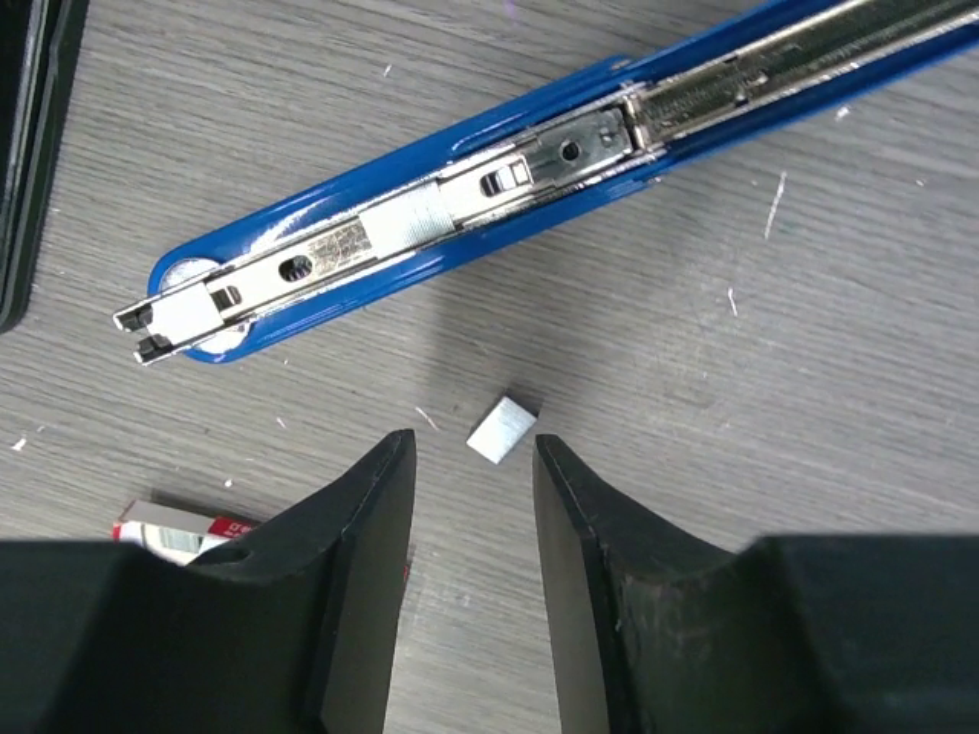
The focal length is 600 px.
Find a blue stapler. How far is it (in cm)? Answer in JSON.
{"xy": [586, 141], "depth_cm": 13.0}
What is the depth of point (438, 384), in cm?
18.4
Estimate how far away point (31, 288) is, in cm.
18.9
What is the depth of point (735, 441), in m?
0.178
